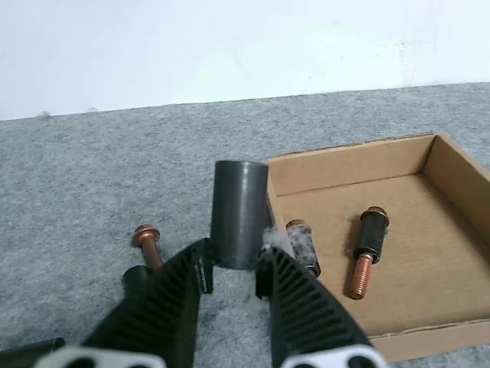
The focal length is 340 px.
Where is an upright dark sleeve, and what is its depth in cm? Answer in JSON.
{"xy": [239, 211], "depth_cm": 12.0}
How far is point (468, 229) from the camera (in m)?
0.255
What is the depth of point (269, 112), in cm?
41.6
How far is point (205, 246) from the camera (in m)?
0.118
